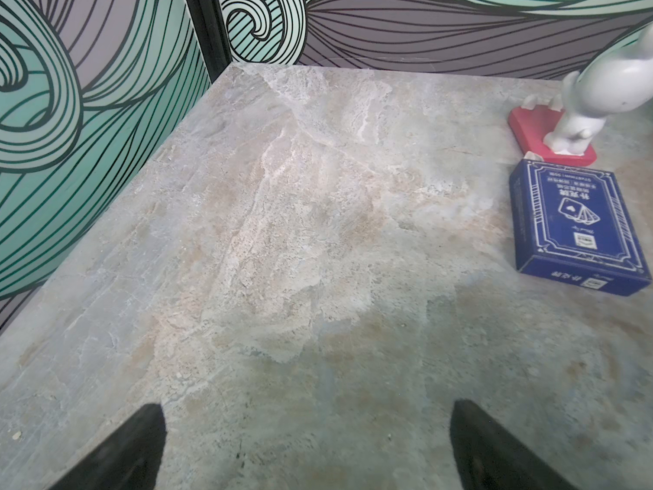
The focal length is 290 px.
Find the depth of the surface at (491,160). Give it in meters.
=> roughly 0.260 meters
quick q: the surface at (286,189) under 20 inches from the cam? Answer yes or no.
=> yes
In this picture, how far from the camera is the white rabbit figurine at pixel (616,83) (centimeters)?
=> roughly 20.3 centimeters
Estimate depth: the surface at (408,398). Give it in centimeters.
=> roughly 15.7 centimeters
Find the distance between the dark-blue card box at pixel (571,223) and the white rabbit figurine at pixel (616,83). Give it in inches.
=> roughly 3.6 inches
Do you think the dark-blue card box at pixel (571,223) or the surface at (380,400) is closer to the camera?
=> the surface at (380,400)
